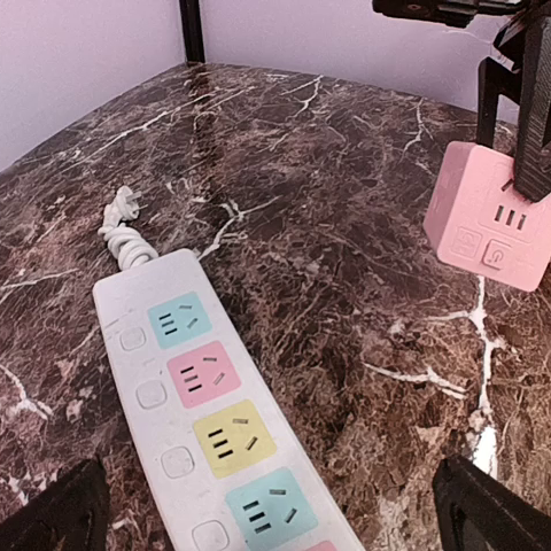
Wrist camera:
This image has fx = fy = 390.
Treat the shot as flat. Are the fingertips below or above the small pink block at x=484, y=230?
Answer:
The fingertips appear below the small pink block at x=484, y=230 in the shot.
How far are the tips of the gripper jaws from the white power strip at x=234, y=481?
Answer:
9.1 cm, roughly.
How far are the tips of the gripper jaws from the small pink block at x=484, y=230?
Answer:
14.3 cm, roughly.
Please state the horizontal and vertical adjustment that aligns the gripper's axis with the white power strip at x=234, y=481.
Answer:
Move the gripper 1.8 cm left and 7.1 cm down.
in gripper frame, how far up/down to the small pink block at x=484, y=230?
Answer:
The TCP, moving up or down in the gripper frame to center on the small pink block at x=484, y=230, needs to go 4.0 cm up.
